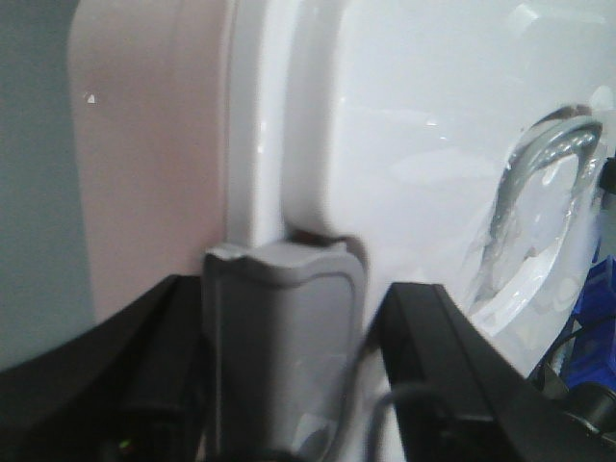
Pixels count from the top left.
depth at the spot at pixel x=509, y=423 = 6 centimeters
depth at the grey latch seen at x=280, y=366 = 9 centimeters
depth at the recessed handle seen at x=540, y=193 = 20 centimeters
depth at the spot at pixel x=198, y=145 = 9 centimeters
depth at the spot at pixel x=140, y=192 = 11 centimeters
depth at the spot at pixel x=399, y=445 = 15 centimeters
